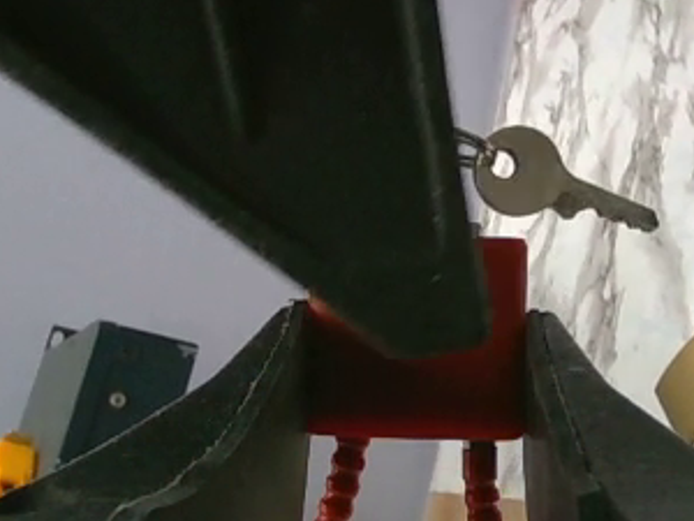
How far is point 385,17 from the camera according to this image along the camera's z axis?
3.92 inches

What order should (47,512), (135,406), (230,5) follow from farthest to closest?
(135,406), (230,5), (47,512)

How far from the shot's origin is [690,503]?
7.2 centimetres

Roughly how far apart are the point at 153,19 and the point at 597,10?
693 millimetres

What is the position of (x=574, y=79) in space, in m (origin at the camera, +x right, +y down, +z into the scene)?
(0.190, -0.150, 0.733)

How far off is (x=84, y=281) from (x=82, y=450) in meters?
0.331

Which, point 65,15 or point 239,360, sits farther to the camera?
point 239,360

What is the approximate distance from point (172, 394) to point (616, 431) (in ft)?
1.093

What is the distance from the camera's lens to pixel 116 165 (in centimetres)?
72.7

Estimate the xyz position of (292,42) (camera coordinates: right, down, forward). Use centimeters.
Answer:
(-0.6, -2.4, 10.1)

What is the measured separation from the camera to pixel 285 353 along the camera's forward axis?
0.404ft

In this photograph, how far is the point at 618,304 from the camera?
0.580 m

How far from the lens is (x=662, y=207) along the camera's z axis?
565mm

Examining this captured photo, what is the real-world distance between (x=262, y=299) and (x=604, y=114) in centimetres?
31.0

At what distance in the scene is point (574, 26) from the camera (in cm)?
76.2

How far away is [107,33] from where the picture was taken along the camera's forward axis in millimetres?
101

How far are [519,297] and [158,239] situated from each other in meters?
0.619

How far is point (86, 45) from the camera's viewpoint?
0.333 feet

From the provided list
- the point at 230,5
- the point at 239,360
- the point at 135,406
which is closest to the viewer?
the point at 230,5

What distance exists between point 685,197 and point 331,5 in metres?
0.492

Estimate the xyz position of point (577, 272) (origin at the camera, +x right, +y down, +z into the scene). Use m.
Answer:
(0.167, 0.008, 0.643)

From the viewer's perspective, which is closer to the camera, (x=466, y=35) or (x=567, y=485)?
(x=567, y=485)
